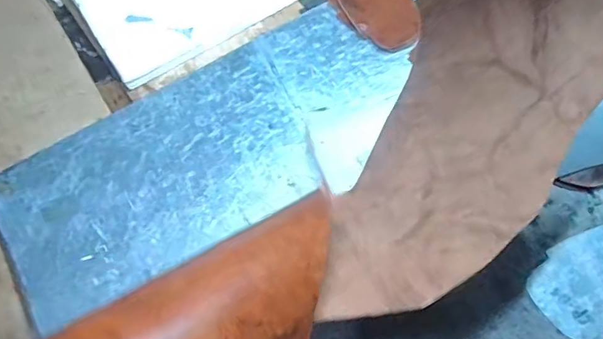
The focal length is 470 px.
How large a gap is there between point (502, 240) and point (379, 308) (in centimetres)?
13.6

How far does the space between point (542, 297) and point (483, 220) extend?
0.146 m

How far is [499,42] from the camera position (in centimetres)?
45.5

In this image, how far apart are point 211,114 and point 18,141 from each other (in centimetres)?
26.1

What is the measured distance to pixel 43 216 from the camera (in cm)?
62.7

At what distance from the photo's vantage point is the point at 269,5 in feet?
2.419

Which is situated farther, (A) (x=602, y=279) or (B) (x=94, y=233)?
(B) (x=94, y=233)

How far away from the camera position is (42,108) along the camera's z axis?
0.693 meters

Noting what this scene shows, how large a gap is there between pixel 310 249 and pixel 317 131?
0.261 metres

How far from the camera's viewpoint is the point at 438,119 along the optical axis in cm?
51.3

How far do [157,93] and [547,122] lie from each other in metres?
0.520

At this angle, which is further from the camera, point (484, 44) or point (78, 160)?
point (78, 160)

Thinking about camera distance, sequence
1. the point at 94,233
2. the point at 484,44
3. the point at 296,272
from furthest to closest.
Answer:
the point at 94,233 → the point at 484,44 → the point at 296,272

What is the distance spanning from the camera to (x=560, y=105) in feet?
1.471

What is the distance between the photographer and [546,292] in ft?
1.700

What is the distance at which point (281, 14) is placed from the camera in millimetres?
736

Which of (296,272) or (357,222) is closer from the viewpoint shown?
(296,272)

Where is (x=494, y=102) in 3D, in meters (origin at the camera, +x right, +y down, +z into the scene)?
(0.207, -0.072, 0.476)

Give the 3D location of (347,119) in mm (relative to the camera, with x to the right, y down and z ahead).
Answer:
(65, -68, 634)

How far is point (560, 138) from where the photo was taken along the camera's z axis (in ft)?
1.462

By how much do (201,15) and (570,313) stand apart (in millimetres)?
646

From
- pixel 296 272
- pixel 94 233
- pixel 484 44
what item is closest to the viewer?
pixel 296 272

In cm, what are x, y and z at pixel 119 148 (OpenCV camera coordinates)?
(-24.4, -3.0, 66.0)
